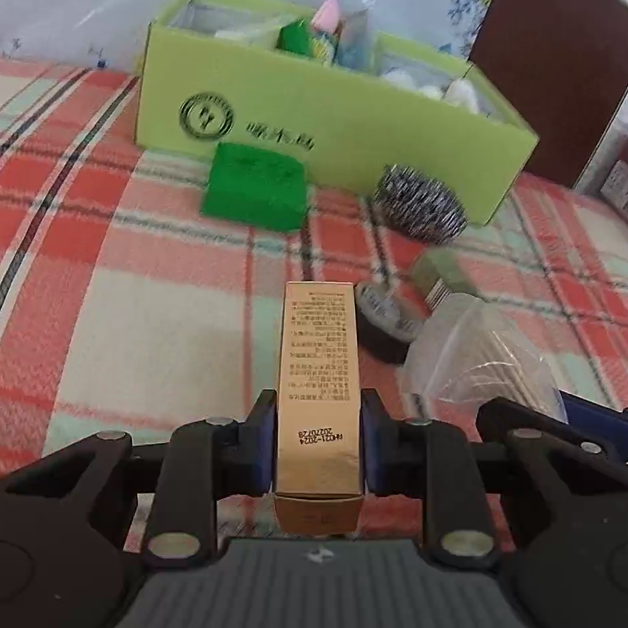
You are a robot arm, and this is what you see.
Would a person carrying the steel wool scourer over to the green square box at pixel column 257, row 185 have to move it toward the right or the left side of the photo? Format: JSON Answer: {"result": "left"}
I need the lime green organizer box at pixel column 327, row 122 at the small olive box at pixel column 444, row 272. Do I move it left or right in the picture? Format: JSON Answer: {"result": "right"}
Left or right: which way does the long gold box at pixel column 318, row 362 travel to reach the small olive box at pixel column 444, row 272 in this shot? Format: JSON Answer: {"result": "right"}
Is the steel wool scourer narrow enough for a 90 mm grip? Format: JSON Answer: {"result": true}
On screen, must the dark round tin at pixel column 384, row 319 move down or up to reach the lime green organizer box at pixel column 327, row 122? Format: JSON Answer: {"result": "up"}
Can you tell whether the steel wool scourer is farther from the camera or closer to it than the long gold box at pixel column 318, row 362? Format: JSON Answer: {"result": "farther"}
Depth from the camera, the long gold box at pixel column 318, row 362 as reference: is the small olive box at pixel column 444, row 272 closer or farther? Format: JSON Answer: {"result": "farther"}
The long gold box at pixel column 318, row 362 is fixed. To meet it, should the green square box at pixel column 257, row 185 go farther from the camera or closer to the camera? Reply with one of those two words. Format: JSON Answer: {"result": "closer"}
